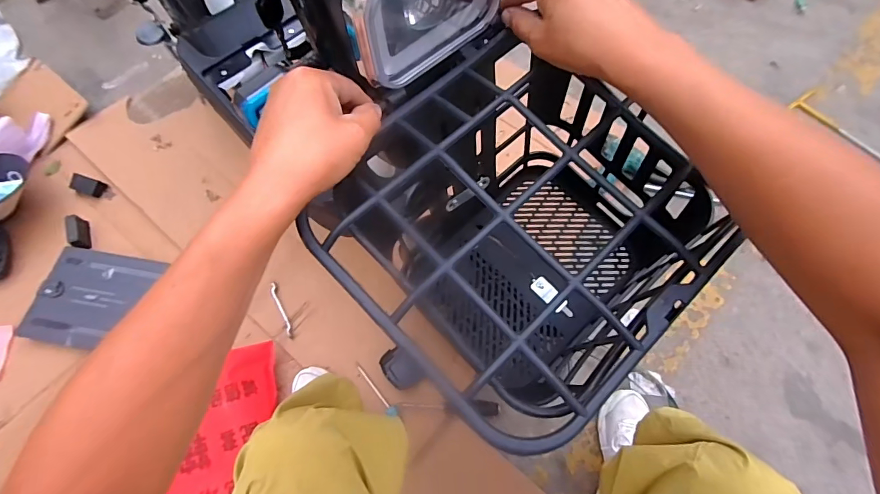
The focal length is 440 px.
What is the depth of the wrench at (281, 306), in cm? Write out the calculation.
Opposite edges: (271, 282), (292, 338)
Real size parallel to the image plane ≈ 13.3 cm
Apparent size = √((292 − 271)² + (338 − 282)²) = 60 px
Distance from the camera = focal length × real size ÷ apparent size = 440 × 13.3 ÷ 60 = 97.5 cm
